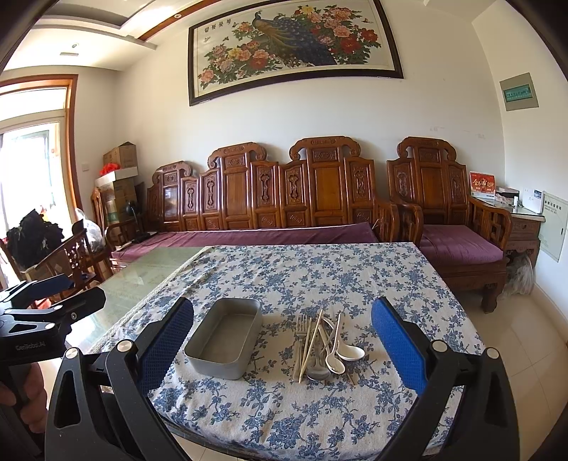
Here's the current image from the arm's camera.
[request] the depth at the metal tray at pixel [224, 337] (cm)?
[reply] 46.8
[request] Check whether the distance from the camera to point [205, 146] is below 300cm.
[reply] yes
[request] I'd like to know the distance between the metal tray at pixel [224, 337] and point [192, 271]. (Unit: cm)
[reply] 43.2
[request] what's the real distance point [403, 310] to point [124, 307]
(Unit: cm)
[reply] 86.4
